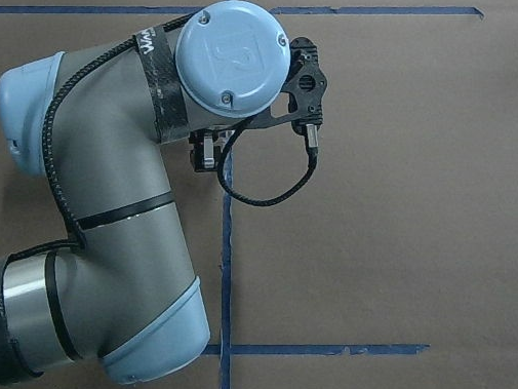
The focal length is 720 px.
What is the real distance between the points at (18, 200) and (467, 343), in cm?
51.6
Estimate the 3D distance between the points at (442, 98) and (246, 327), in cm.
35.2
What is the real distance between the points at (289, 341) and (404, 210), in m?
0.193
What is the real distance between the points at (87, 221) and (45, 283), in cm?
4.8
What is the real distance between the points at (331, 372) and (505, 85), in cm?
39.1
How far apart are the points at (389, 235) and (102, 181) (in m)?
0.443
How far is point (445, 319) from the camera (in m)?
0.767
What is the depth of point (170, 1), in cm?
90.1
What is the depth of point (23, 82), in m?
0.455
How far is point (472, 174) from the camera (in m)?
0.825
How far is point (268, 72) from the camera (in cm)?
44.3
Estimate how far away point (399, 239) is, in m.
0.796
